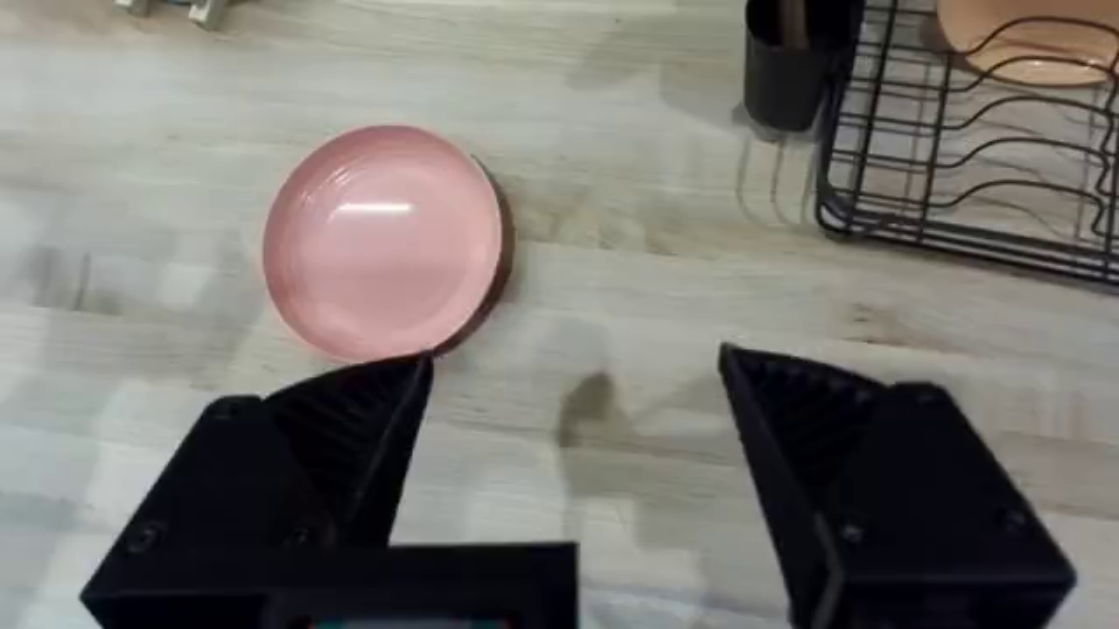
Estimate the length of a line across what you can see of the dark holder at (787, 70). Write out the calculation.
True size ≈ 4.8 cm
Opposite edges: (745, 66), (834, 66)
Size in the image = 834 − 745 = 89 px
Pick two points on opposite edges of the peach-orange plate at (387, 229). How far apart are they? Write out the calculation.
True size ≈ 18.2 cm
Opposite edges: (264, 259), (508, 223)
Size in the image = √((508 − 264)² + (259 − 223)²) = 247 px
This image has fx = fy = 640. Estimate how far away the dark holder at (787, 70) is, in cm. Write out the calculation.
Distance = focal length × true size / size in the image = 640 × 4.8 / 89 = 34.5 cm
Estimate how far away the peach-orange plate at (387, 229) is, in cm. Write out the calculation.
Distance = focal length × true size / size in the image = 640 × 18.2 / 247 = 47.2 cm
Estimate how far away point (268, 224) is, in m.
0.462
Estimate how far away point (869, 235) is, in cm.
43.2
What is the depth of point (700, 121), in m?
0.461
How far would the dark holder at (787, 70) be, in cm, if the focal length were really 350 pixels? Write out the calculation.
Distance = focal length × true size / size in the image = 350 × 4.8 / 89 = 18.9 cm
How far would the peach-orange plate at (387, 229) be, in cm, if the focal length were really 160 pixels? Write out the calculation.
Distance = focal length × true size / size in the image = 160 × 18.2 / 247 = 11.8 cm
